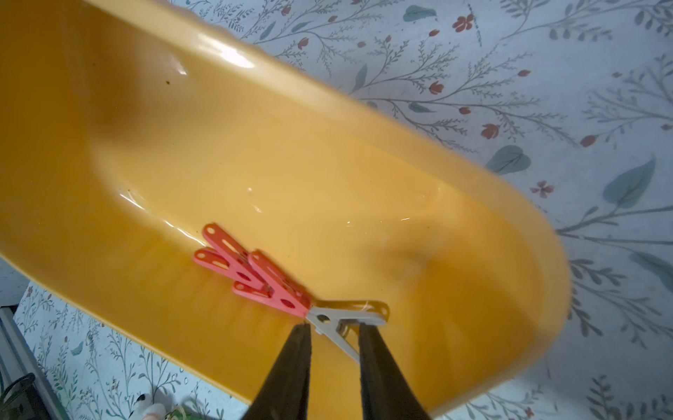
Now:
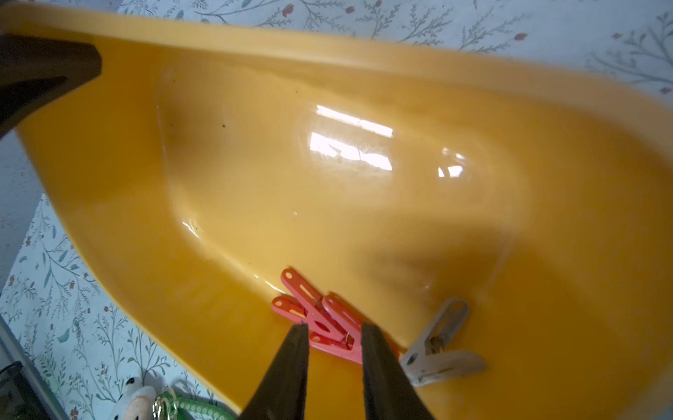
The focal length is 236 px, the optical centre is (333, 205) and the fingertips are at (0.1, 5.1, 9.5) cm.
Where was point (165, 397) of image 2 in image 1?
[175, 416]
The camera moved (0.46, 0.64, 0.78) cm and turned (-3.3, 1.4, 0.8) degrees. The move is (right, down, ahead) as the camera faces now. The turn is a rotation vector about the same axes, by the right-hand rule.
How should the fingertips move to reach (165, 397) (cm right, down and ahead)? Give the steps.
Match in image 1: (175, 416)
Lens distortion: small, but non-square pixels can throw off triangulation
Estimated depth ≈ 20.0 cm
Right of the camera ≈ -14.3 cm
Down from the camera ≈ 15.3 cm
Offset = (right, down, depth) - fingertips = (-14.3, 15.3, 20.0) - (0.1, 5.1, 9.5) = (-14.4, 10.2, 10.5) cm
If I closed now, would that point be between the fingertips? no
